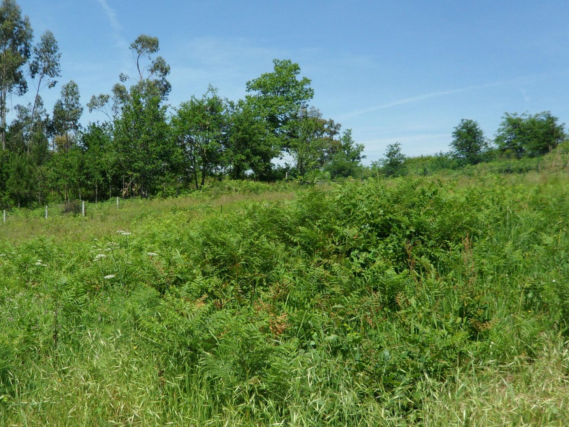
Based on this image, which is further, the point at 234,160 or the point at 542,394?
the point at 234,160

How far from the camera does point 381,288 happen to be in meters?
4.64

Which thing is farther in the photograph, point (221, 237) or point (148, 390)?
point (221, 237)

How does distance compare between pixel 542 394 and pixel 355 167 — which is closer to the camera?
pixel 542 394

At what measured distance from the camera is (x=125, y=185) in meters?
39.5

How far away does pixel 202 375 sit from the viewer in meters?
3.64

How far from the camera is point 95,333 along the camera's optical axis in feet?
14.3

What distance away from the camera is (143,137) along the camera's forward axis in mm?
33814

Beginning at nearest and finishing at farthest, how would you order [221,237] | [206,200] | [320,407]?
[320,407], [221,237], [206,200]

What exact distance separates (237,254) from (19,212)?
31.5 m

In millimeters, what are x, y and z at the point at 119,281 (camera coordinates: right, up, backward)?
(-2328, -955, -5870)

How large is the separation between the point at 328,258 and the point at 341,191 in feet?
4.73

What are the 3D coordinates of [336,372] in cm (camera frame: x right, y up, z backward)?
(42, -129, -354)

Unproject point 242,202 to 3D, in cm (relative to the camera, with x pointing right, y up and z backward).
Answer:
(-130, 33, -1309)

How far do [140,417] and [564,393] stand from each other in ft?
10.4

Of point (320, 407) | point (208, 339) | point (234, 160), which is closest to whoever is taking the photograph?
point (320, 407)

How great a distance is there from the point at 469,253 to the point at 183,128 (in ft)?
112

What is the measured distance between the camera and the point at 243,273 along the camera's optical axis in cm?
548

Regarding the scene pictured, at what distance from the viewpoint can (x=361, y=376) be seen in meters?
3.51

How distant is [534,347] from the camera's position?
3746 mm

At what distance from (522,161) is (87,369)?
17.0 m

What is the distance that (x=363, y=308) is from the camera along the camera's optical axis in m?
4.34

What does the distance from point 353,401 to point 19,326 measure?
3795 millimetres
